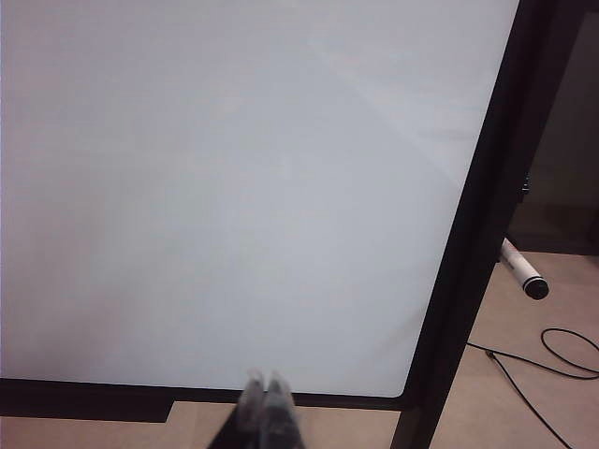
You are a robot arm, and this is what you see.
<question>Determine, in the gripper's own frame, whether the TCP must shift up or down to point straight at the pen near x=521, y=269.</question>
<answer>Down.</answer>
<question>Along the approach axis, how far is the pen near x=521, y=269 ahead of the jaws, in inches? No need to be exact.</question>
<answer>7 inches.</answer>
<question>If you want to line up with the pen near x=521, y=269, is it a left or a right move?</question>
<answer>Right.</answer>
